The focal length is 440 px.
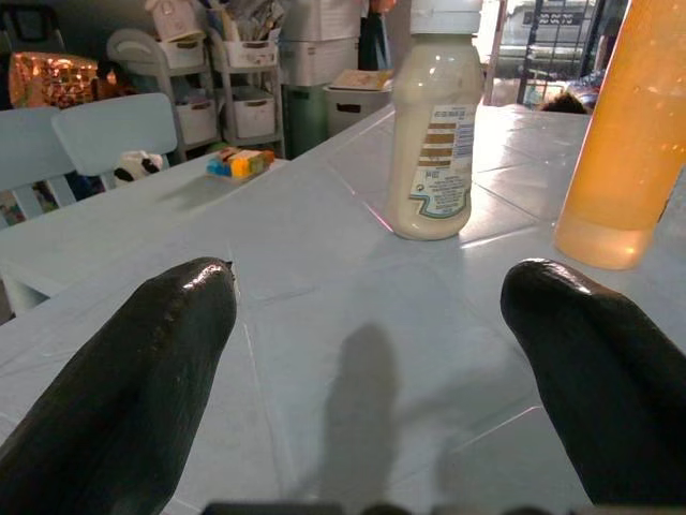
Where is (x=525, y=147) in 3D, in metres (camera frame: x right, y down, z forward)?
(0.213, -0.129, 0.517)

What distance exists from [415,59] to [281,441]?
0.205 meters

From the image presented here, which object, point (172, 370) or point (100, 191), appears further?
point (100, 191)

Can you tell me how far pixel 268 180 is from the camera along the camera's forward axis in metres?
0.395

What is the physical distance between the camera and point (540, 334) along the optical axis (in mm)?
85

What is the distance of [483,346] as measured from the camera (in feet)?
0.660

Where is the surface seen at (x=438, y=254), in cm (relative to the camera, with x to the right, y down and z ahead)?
(5.8, -0.1, 27.4)

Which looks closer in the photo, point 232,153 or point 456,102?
point 456,102

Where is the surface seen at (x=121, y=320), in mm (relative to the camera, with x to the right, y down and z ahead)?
(-36, 10, 69)

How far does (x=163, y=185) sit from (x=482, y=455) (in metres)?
1.067

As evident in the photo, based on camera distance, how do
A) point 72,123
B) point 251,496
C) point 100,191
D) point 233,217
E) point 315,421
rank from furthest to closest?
point 100,191
point 72,123
point 233,217
point 315,421
point 251,496

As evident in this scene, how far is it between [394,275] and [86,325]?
0.161 metres

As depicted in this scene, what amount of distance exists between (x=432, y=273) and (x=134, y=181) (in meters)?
1.028

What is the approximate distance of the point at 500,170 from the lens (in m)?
0.438

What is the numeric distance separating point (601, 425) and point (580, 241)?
0.724 feet

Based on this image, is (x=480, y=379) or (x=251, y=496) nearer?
(x=251, y=496)

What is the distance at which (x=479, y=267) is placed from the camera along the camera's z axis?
0.262m

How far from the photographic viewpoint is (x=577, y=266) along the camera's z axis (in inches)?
10.40

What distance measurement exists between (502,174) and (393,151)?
0.201 meters

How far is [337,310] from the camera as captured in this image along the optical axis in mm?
222

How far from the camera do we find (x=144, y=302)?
0.073m

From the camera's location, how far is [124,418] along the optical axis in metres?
0.057

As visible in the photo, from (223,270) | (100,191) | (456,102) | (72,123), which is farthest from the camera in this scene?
(100,191)
